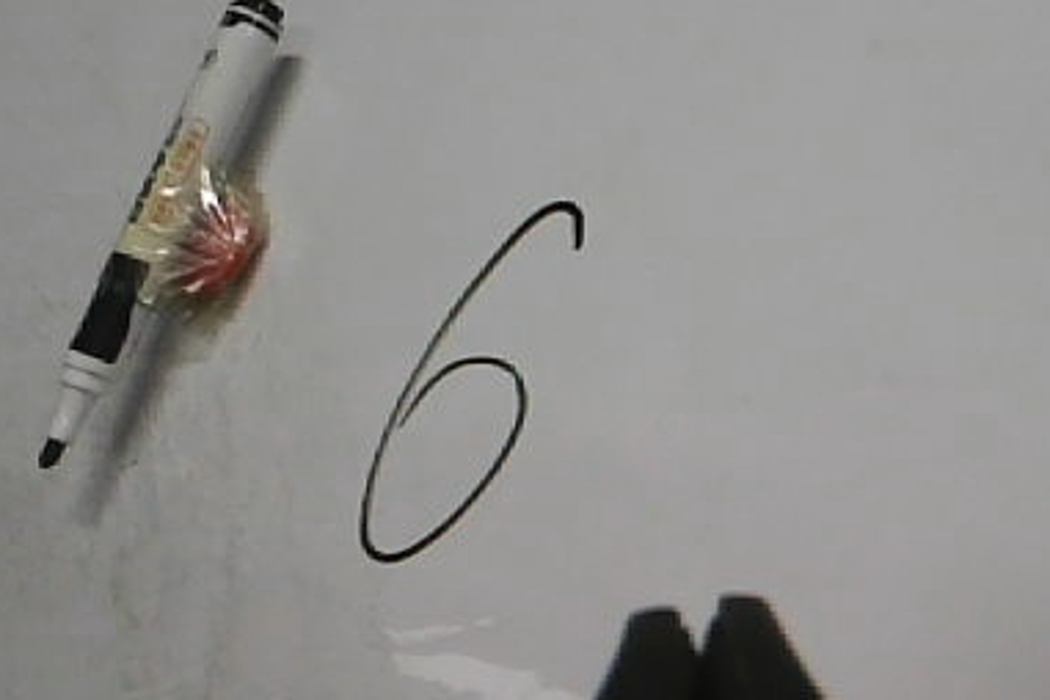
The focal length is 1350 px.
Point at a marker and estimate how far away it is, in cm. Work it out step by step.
Pixel: (227, 86)
Endpoints: (44, 467), (267, 0)
Apparent size = √((267 - 44)² + (467 - 0)²) = 518 px
True size ≈ 14.1 cm
Distance = focal length · true size / apparent size = 1350 · 14.1 / 518 = 36.7 cm
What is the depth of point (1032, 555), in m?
0.248
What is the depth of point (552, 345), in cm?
31.6
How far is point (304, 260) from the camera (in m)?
0.368
